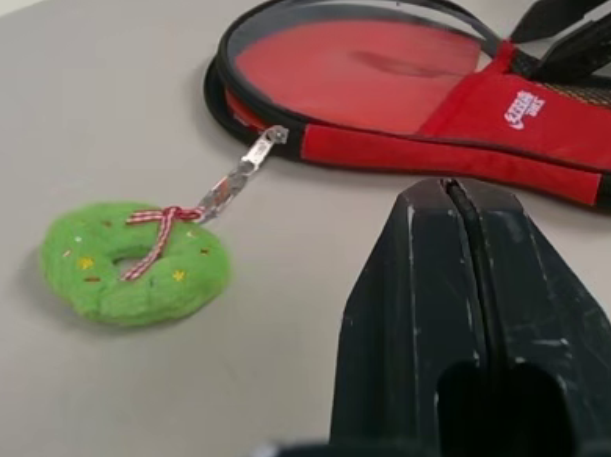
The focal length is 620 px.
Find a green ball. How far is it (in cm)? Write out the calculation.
Location: (85, 246)
Opposite edges: (41, 263), (227, 263)
Size in pixels = 227 - 41 = 186 px
Physical size ≈ 7.2 cm
Distance from the camera = focal length · physical size / size in pixels = 620 · 7.2 / 186 = 24.0 cm
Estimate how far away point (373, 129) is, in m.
0.331
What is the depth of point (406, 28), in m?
0.432
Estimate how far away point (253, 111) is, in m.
0.323
